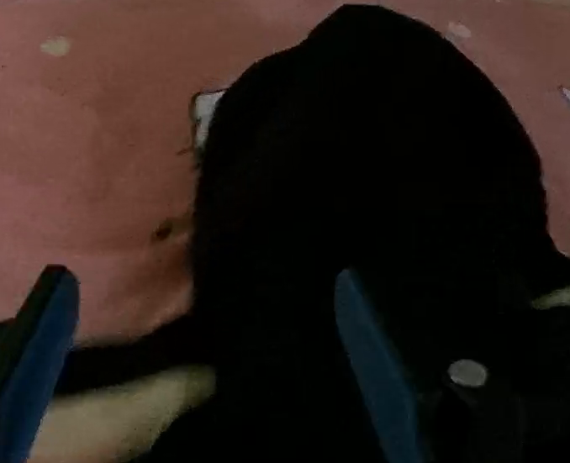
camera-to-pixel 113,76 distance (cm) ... 47.2
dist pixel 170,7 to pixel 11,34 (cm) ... 19.6
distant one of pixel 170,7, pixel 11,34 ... pixel 170,7
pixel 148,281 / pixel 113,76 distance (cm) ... 23.7
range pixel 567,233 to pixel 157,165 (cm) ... 41.7
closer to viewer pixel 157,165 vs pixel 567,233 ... pixel 157,165
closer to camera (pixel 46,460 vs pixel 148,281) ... pixel 46,460
